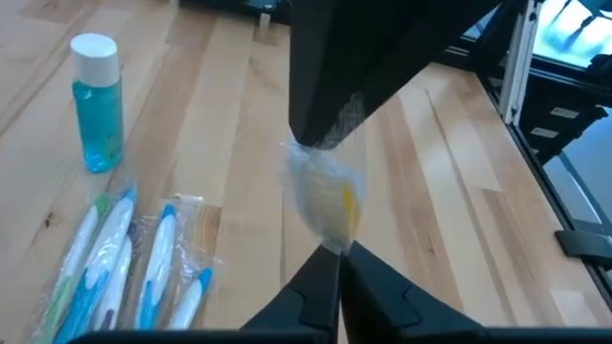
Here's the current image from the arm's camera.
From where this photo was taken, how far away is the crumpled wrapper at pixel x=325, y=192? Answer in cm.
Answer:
The crumpled wrapper at pixel x=325, y=192 sits about 8.7 centimetres away.
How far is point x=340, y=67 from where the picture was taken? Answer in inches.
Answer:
About 2.7 inches from the camera.
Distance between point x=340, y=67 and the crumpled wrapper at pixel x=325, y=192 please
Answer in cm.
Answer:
It's about 3.0 centimetres.
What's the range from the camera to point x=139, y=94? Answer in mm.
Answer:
About 309 millimetres.
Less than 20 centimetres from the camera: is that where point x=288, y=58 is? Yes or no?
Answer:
No
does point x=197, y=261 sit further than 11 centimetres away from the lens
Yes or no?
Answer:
Yes
